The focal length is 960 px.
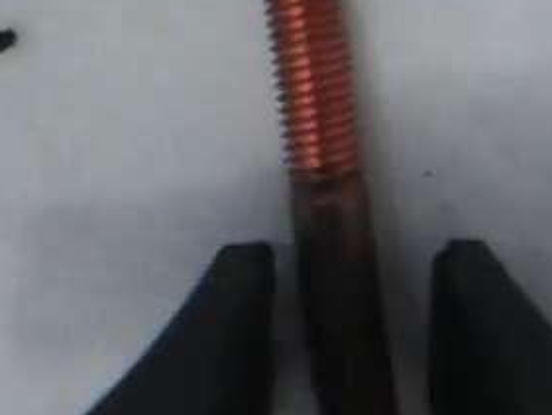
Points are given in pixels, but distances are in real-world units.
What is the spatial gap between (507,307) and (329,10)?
1.54 inches

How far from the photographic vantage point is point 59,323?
0.429ft

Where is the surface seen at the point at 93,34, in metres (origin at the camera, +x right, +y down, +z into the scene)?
(-0.023, -0.022, 0.120)

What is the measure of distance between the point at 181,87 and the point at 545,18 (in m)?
0.046

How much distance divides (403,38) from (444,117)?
11 millimetres

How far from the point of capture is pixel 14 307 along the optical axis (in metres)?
0.131

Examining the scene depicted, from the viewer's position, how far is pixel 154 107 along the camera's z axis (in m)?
0.121

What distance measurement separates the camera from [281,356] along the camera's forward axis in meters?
0.128

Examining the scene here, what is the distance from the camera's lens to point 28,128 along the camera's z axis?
12.4cm

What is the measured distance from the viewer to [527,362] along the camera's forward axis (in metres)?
0.090

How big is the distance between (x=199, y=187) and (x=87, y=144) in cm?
1.5

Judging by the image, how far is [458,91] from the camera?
11.6 cm

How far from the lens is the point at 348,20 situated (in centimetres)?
11.5

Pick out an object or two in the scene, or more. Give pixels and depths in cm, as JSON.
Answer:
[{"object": "loose bolt", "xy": [313, 67], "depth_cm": 11.0}]

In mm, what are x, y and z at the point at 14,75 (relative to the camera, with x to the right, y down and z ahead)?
(-33, -17, 122)
